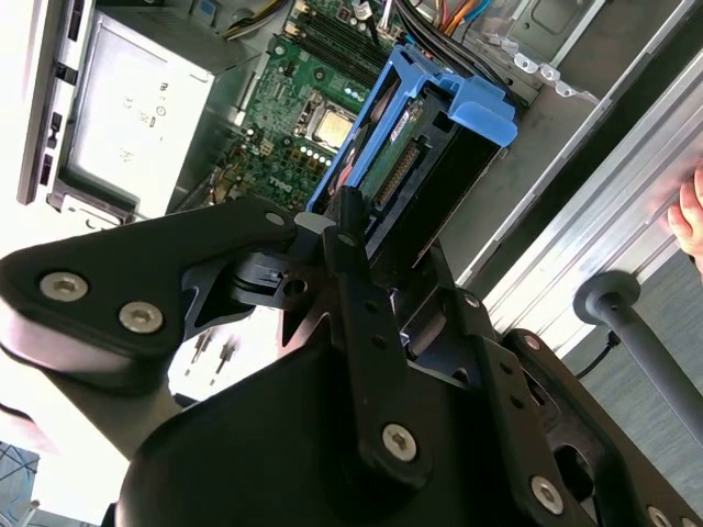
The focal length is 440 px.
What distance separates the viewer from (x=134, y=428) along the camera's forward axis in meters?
0.064

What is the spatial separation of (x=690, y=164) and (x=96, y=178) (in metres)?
0.585

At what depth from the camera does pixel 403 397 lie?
0.074 meters

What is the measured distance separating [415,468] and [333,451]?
1.3 cm

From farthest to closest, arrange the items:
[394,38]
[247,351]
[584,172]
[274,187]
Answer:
[247,351] → [274,187] → [394,38] → [584,172]

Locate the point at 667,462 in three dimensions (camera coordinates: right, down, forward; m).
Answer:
(1.505, 0.961, 2.043)

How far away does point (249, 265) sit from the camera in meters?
0.104

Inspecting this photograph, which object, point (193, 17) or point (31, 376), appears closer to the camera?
point (31, 376)

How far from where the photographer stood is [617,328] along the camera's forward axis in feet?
1.668

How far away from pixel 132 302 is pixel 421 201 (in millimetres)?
88

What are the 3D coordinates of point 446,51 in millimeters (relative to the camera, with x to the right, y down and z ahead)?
(76, -167, 343)

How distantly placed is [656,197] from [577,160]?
270 millimetres

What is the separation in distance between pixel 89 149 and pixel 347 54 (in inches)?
9.31

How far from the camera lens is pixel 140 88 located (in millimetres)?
296

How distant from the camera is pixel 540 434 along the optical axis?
0.081 meters

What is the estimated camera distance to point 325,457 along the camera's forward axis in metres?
0.066

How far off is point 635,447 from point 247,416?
0.085m

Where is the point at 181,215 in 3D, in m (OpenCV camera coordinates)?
(-0.037, -0.010, 0.095)

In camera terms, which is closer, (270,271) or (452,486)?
(452,486)

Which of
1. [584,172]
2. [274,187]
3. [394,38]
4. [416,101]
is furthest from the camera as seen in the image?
[274,187]

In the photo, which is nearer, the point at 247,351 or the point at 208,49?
the point at 208,49

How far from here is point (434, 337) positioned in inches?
4.80

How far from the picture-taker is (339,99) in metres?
0.427
